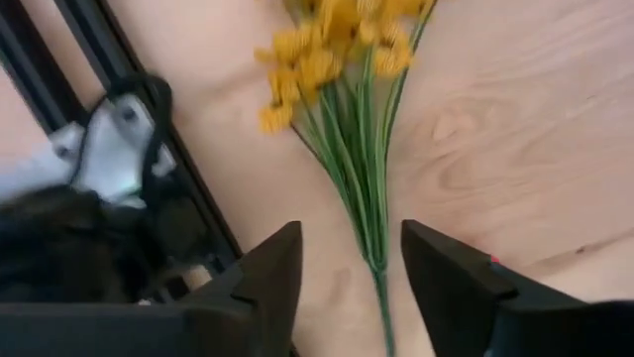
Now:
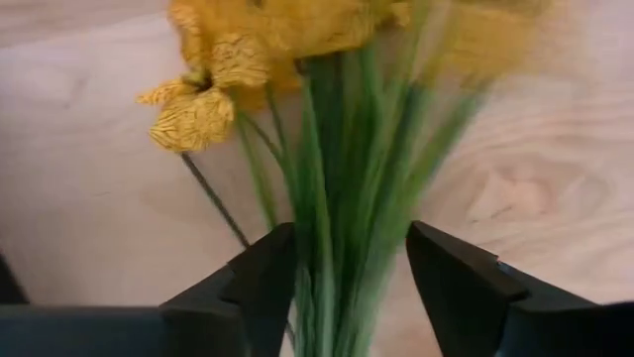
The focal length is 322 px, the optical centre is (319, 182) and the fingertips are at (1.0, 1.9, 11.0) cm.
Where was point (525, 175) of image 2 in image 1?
[462, 110]
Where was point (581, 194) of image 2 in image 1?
[499, 114]
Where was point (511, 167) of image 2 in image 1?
[453, 107]
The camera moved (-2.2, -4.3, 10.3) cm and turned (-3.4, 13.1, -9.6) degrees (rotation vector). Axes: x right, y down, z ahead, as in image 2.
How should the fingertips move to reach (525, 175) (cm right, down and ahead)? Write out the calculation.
Match in image 1: (462, 110)
Lens distortion: small
Without the rotation = (462, 110) rotated by (3.4, -13.1, 9.6) degrees = (393, 113)
Shift in x = 393 - 525 = -132 px
Pixels from centre = 393 - 319 = 74 px
Depth = (focal length · move right - pixels from centre · move ahead) / shift = (322 · (-2.2) - 74 · 10.3) / (-132) = (-708.4 - 762.2) / (-132) = -1470.6 / (-132) = 11.1 cm
Right of the camera = (x - centre x) · depth / focal length = (525 - 319) · 11.1 / 322 = 7.1 cm
Down from the camera = (y - centre y) · depth / focal length = (175 - 182) · 11.1 / 322 = -0.2 cm
From the fingertips = (right, down, depth) - fingertips = (7.1, -0.2, 11.1) - (1.0, 1.9, 11.0) = (6.1, -2.1, 0.1) cm
If I closed now, would that point be between the fingertips? no
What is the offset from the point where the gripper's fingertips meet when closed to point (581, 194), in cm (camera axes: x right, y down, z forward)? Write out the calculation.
Match in image 1: (499, 114)
Lens distortion: small
Without the rotation = (499, 114) rotated by (3.4, -13.1, 9.6) degrees = (423, 124)
Shift in x = 423 - 581 = -158 px
Pixels from centre = 423 - 319 = 104 px
Depth = (focal length · move right - pixels from centre · move ahead) / shift = (322 · (-2.2) - 104 · 10.3) / (-158) = (-708.4 - 1071.2) / (-158) = -1779.6 / (-158) = 11.3 cm
Right of the camera = (x - centre x) · depth / focal length = (581 - 319) · 11.3 / 322 = 9.2 cm
Down from the camera = (y - centre y) · depth / focal length = (194 - 182) · 11.3 / 322 = 0.4 cm
From the fingertips = (right, down, depth) - fingertips = (9.2, 0.4, 11.3) - (1.0, 1.9, 11.0) = (8.2, -1.5, 0.3) cm
If I closed now, would that point be between the fingertips? no
